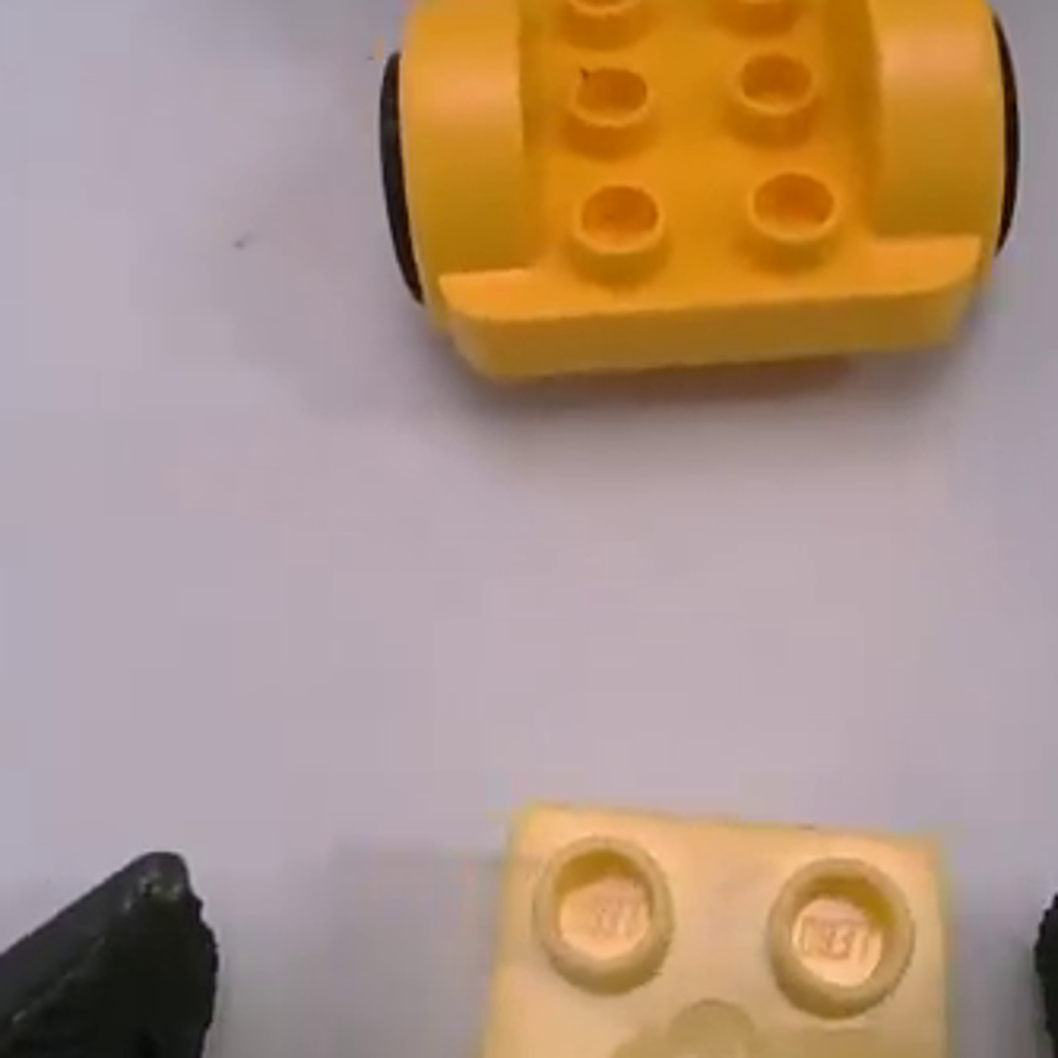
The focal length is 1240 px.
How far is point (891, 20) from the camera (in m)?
0.11
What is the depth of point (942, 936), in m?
0.08
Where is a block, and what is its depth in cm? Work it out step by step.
Location: (717, 1002)
Edge pixels: (489, 1016), (942, 1016)
Span in pixels = 942 - 489 = 453 px
Actual span ~ 3.0 cm
Depth = focal length * actual span / span in pixels = 1240 * 3.0 / 453 = 8.2 cm
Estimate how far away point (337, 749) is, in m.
0.12
